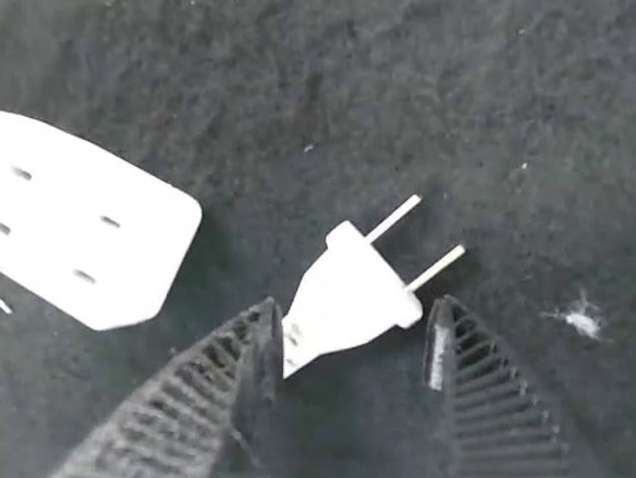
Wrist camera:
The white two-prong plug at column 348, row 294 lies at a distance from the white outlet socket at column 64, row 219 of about 6cm.
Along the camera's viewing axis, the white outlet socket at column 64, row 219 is 12cm out.
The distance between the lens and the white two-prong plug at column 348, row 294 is 12cm.
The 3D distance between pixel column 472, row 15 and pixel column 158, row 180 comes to 7cm.
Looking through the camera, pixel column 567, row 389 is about 12cm away.
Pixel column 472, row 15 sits 11cm from the camera.
